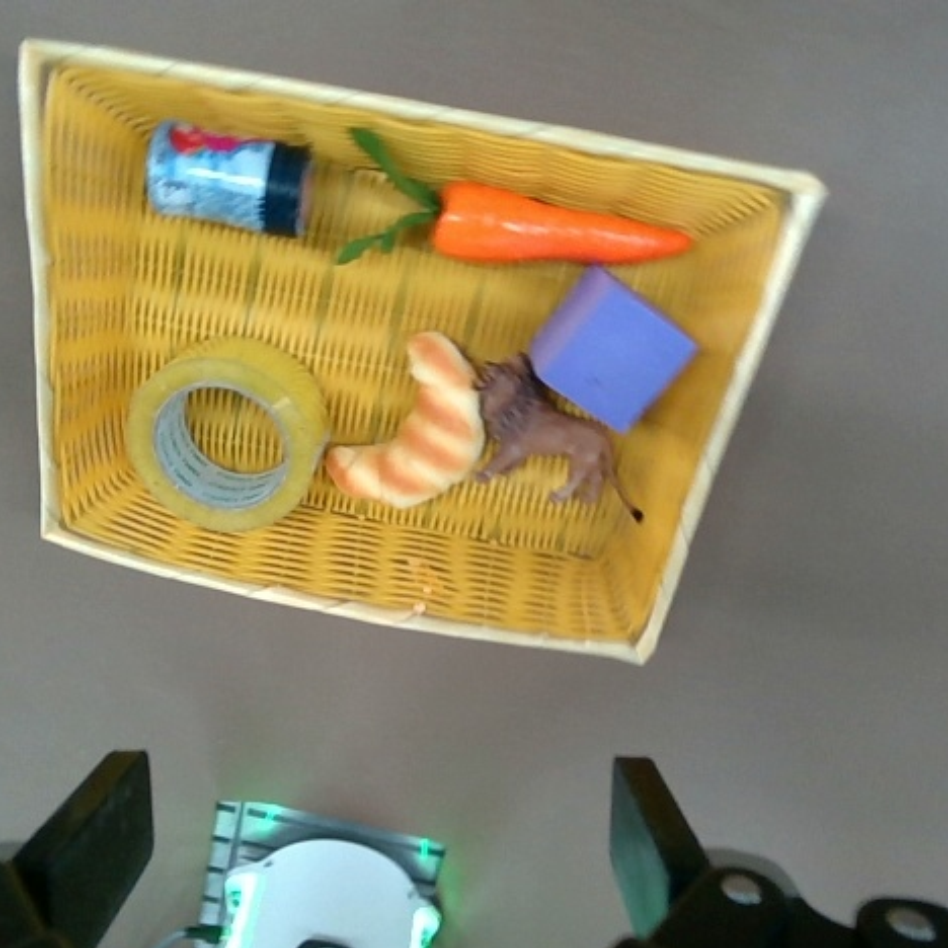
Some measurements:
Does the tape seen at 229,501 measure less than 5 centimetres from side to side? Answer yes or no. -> No
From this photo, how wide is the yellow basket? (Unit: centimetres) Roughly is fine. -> I'd say 38 centimetres.
